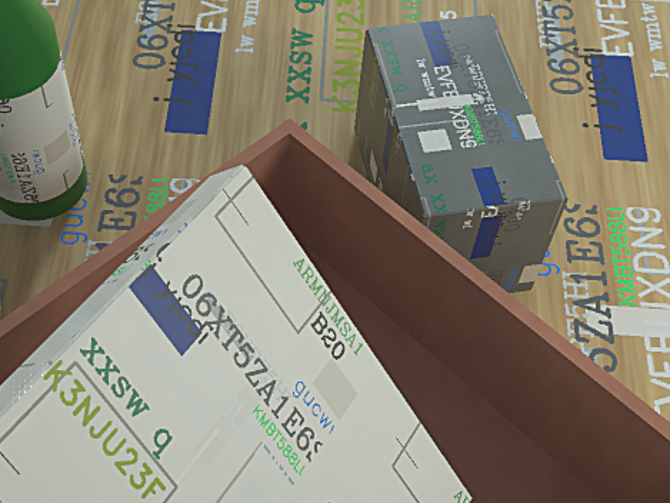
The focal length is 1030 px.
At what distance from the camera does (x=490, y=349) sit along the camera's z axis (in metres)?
0.443

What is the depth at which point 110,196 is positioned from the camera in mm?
530

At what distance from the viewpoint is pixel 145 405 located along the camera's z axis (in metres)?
0.299

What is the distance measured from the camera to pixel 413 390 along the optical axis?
47.3cm

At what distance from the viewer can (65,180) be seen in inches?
19.93

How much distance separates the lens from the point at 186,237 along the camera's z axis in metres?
0.320
